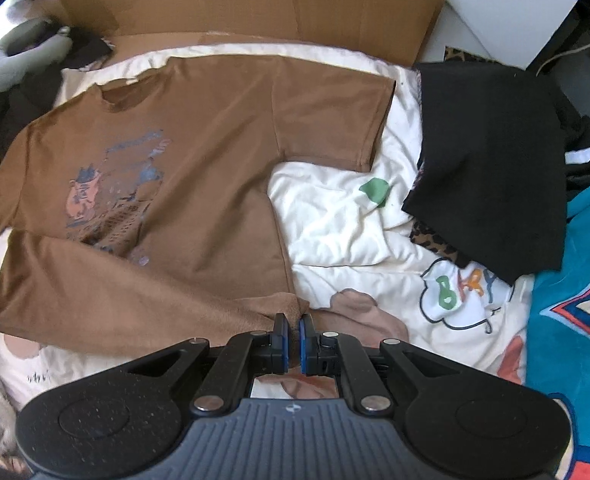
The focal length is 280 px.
For the log: distance between the brown T-shirt at pixel column 206, row 178 and the black garment at pixel column 488, row 158? Answer: 352 millimeters.
farther from camera: the black garment at pixel column 488, row 158 or the cardboard at pixel column 259, row 13? Answer: The cardboard.
i need the depth for pixel column 151, row 373 Answer: 67 millimeters.
What is the direct line distance between the cardboard at pixel column 259, row 13 and pixel column 296, row 173? Answer: 317 millimeters.
For the log: distance between the bed sheet at pixel column 336, row 220 and pixel column 151, row 373? Answer: 280 millimeters.
From the camera's point of view, is the brown T-shirt at pixel column 206, row 178 or pixel column 469, row 355 farther away? Answer: The brown T-shirt at pixel column 206, row 178.
What's the length of the vector from pixel column 255, row 29 to pixel column 226, row 13? Answer: 65 millimeters.
Of pixel column 296, row 173 and pixel column 255, row 29, which is a longer way from the camera? Answer: Pixel column 255, row 29.
